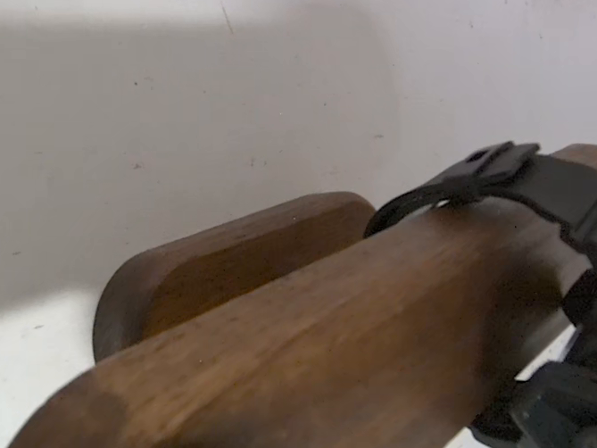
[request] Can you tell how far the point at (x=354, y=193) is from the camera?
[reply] 0.251 meters
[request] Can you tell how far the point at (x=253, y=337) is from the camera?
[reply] 0.099 meters
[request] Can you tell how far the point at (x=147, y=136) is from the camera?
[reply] 0.183 meters
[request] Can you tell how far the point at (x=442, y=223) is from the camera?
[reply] 0.161 meters
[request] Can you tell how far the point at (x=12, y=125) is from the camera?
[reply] 0.148 meters
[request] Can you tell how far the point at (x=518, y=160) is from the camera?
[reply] 0.173 meters
